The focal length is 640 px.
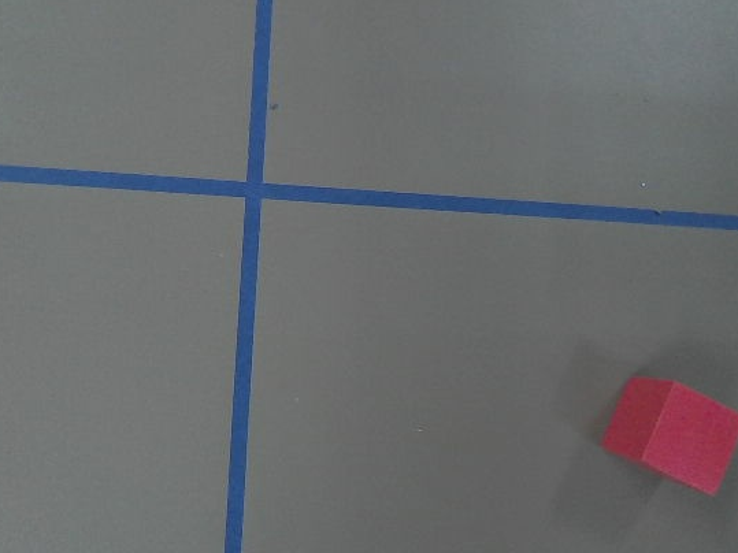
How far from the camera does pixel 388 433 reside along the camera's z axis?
0.401 m

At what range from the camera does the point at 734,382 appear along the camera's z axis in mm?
430

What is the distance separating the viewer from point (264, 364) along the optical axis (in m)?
0.397

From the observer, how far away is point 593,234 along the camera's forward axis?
0.428 m

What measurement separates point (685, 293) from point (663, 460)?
0.396ft

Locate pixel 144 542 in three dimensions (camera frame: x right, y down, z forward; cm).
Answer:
(-13.6, 16.2, 37.9)

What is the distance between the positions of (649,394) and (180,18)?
14.92 inches

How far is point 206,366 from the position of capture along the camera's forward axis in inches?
15.44

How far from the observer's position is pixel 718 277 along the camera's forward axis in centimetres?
43.6

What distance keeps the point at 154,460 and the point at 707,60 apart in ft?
1.493

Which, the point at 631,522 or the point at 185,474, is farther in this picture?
the point at 631,522

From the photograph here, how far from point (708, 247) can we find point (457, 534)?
255 millimetres

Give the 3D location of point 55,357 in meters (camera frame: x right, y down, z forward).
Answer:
(-0.191, 0.050, 0.382)

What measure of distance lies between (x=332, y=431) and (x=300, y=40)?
25.4 cm

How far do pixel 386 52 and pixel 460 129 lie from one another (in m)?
0.070

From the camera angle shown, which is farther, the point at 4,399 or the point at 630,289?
the point at 630,289

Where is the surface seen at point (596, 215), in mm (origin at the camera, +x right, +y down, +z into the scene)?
(152, -41, 430)

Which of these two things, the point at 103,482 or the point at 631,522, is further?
the point at 631,522

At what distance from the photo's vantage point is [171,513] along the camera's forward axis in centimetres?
38.2

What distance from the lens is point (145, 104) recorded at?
40.2 cm

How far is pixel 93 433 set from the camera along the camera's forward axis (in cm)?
38.1
